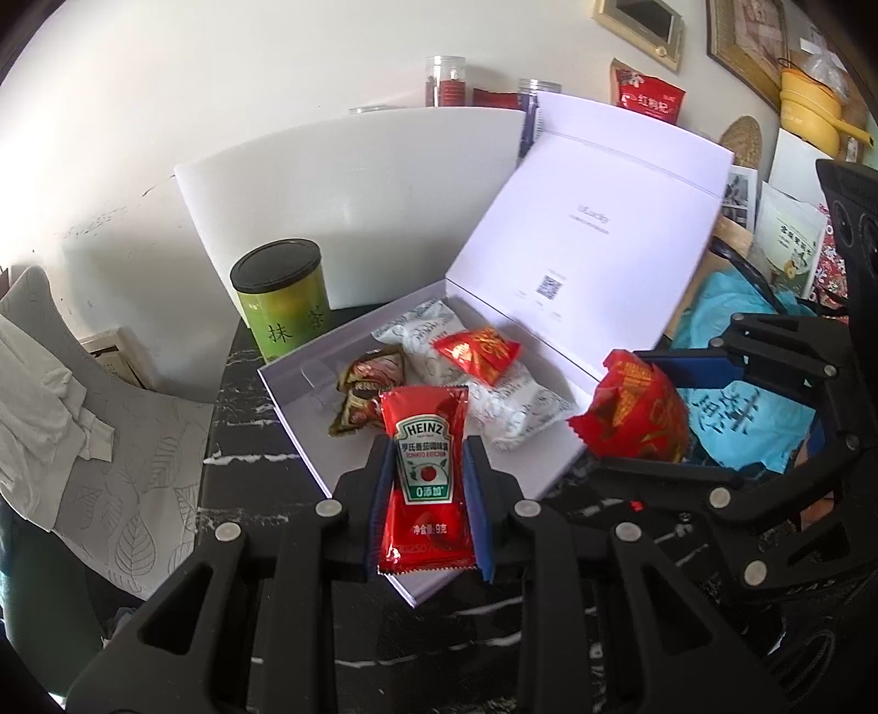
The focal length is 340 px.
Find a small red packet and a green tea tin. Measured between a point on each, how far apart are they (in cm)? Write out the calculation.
Small red packet: at (478, 350), depth: about 27.8 cm
Green tea tin: at (283, 297), depth: about 25.7 cm
Gap in the image plane: about 16.7 cm
Depth gap = 27.8 - 25.7 = 2.1 cm
Distance = sqrt(gap in the image plane^2 + depth gap^2) = sqrt(16.7^2 + 2.1^2) = 16.8 cm
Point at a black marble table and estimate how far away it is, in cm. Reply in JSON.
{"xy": [247, 418], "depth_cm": 30.1}
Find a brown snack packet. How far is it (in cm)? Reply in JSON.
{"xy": [365, 399], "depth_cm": 26.0}
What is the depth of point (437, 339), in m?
0.314
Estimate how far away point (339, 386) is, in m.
0.283
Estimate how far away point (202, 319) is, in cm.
59.8
